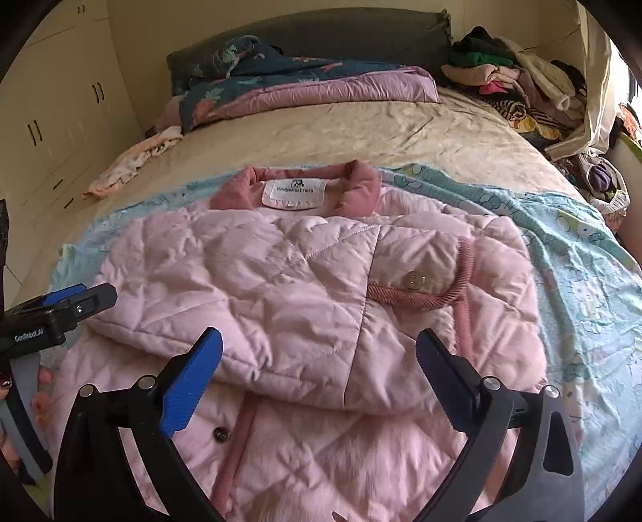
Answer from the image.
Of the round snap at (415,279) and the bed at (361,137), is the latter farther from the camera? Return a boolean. True
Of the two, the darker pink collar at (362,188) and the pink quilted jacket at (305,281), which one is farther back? The darker pink collar
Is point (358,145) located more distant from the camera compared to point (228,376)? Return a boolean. True
